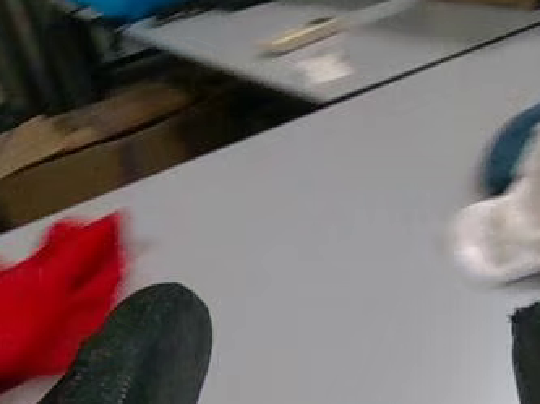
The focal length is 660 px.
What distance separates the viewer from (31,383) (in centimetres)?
37.0

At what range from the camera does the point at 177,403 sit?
8.4cm

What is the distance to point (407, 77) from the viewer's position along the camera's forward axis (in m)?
0.71

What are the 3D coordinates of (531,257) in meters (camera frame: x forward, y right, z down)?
(0.355, 0.145, 0.031)

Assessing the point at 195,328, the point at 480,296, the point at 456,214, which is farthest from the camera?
the point at 456,214

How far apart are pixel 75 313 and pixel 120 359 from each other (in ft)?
1.17

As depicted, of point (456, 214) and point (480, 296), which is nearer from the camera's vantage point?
point (480, 296)

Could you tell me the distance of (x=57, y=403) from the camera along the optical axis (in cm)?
6.7

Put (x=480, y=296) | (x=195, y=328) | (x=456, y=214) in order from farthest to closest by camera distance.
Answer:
(x=456, y=214)
(x=480, y=296)
(x=195, y=328)

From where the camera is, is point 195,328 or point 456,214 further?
point 456,214

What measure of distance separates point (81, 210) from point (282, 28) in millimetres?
533

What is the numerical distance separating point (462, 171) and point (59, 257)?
11.59 inches

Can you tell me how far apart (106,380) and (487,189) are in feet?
1.33

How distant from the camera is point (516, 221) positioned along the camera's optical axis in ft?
1.20

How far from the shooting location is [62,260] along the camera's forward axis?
43.5 centimetres

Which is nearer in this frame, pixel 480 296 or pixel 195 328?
pixel 195 328

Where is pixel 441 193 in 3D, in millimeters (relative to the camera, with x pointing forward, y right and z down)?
(466, 123, -5)

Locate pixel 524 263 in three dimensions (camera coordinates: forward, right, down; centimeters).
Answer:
(35.4, 14.1, 3.4)

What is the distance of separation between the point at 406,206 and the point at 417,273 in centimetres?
8.3

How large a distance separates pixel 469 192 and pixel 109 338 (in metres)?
0.41

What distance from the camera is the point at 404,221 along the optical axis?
444 millimetres

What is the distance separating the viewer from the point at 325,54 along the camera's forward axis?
0.82 meters

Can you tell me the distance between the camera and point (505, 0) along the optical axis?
2.791ft
